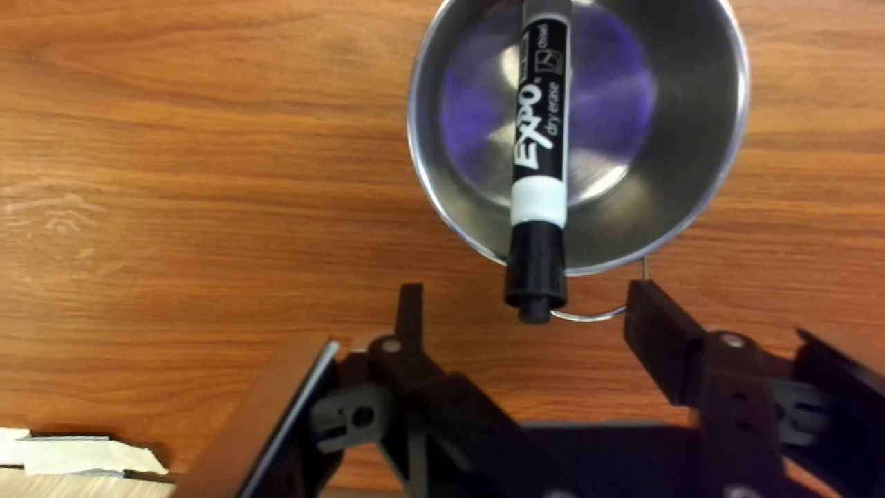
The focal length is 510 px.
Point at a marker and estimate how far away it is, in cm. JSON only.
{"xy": [539, 198], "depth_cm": 13.3}
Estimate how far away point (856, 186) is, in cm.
21.1
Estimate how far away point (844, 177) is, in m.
0.211
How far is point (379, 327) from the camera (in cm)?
24.8
